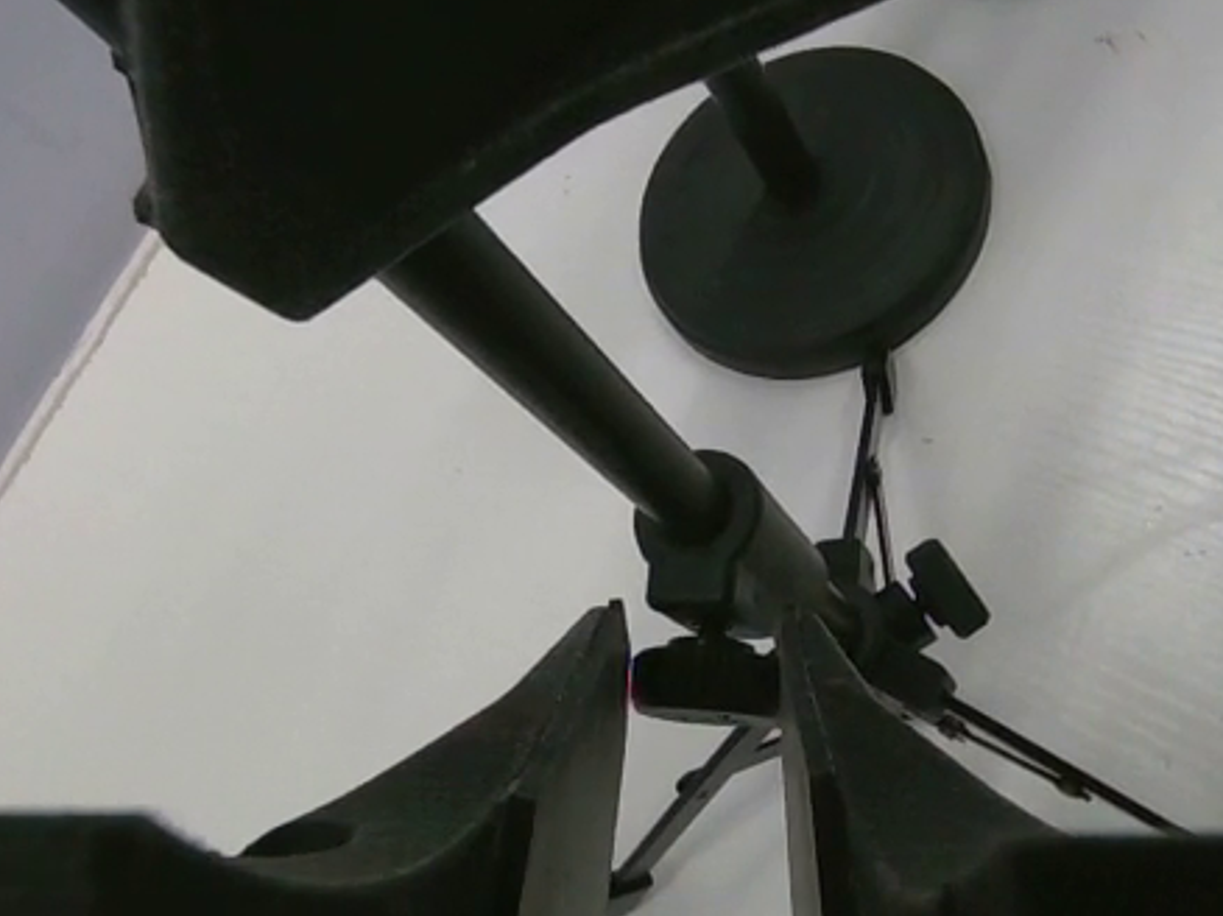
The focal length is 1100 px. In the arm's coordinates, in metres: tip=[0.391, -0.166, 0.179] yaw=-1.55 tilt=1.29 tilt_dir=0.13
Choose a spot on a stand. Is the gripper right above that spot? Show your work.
Stand: pixel (819, 196)
Spot straight below the gripper: (741, 666)
Gap right in the image ~ -0.021 m, ignoring height (the point only appears right of the landing spot because of the viewpoint)
Gap up in the image ~ 0.179 m
Image right, in the arm's axes = (cos(yaw), sin(yaw)) = (cos(-1.55), sin(-1.55)) = (0.021, -1.000)
Image up, in the arm's axes = (-sin(yaw), cos(yaw)) = (1.000, 0.021)
Move = gap right * image right + gap up * image up = -0.021 * (0.021, -1.000) + 0.179 * (1.000, 0.021) = (0.179, 0.025) m
Goal = tip + move = (0.391, -0.166) + (0.179, 0.025) = (0.570, -0.141) m
Length of the move = sqrt(0.179**2 + 0.025**2) = 0.181 m
Lined up (within 0.02 m)? 0.181 >= 0.02, so no
